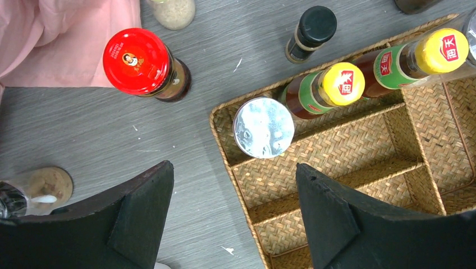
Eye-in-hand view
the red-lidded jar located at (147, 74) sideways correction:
Left by 8.6 cm
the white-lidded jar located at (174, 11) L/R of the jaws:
Left
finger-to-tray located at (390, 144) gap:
32.8 cm
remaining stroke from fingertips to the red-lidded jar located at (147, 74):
11.7 cm
